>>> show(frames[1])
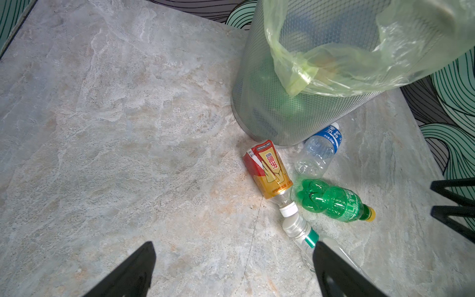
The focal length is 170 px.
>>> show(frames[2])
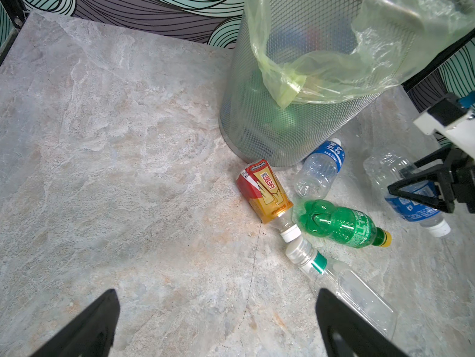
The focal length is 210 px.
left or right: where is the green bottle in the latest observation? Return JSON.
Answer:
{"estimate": "right"}
